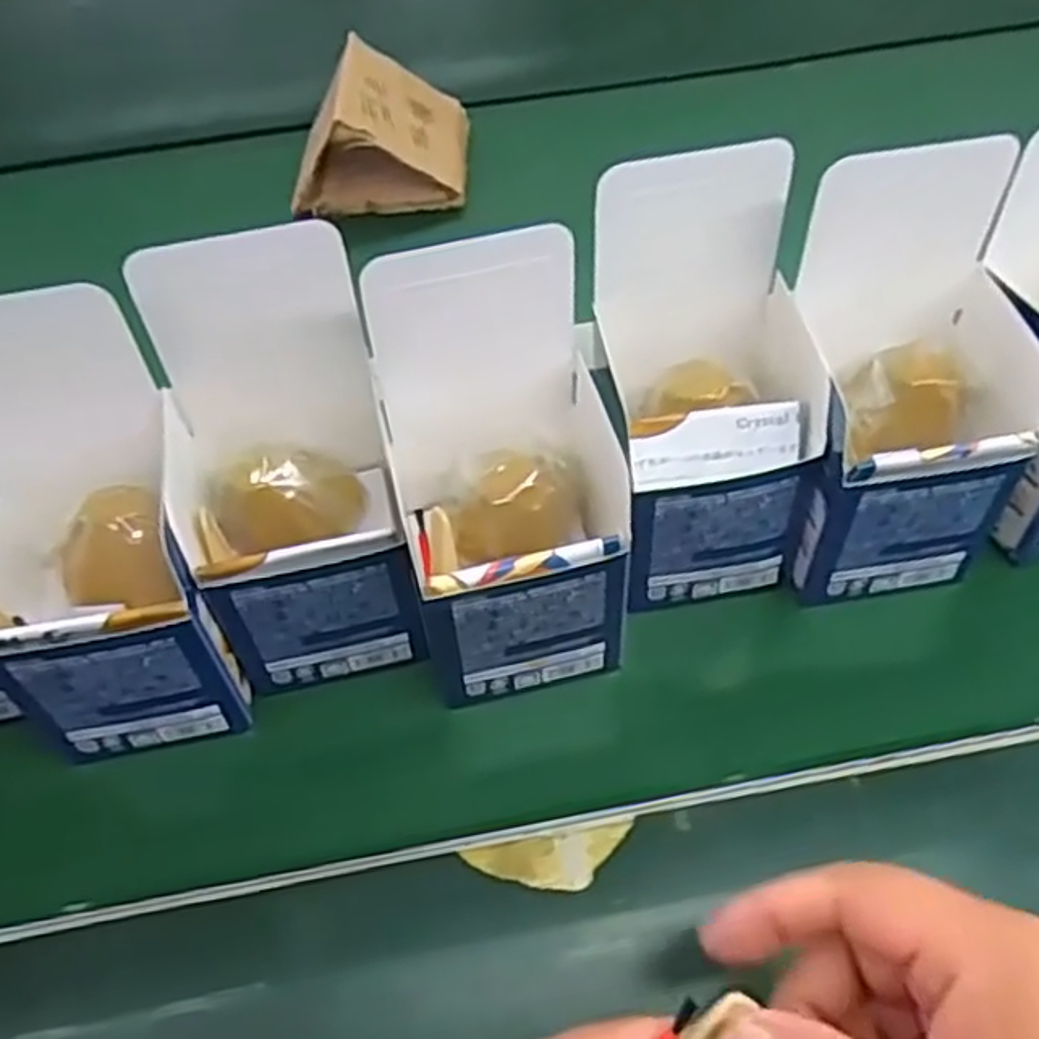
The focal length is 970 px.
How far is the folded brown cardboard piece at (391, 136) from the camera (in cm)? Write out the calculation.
Endpoints: (354, 32), (354, 215)
Real span: about 12.1 cm
Apparent span = 215 - 32 = 183 px
Depth = focal length * real span / apparent span = 970 * 12.1 / 183 = 64.1 cm
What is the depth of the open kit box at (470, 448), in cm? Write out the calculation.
Endpoints: (461, 240), (553, 683)
Real span: about 18.4 cm
Apparent span = sqrt((553 - 461)^2 + (683 - 240)^2) = 452 px
Depth = focal length * real span / apparent span = 970 * 18.4 / 452 = 39.5 cm
